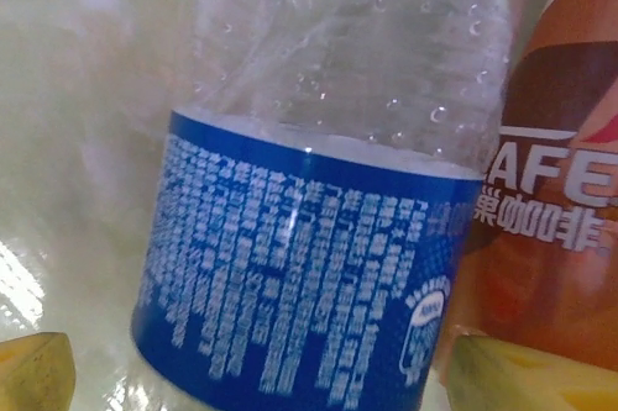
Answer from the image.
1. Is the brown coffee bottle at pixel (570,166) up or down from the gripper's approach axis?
up
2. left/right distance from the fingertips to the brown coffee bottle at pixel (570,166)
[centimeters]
5 centimeters to the right
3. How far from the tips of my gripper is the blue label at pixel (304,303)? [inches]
1 inch
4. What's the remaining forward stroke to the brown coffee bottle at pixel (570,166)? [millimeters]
5 millimeters
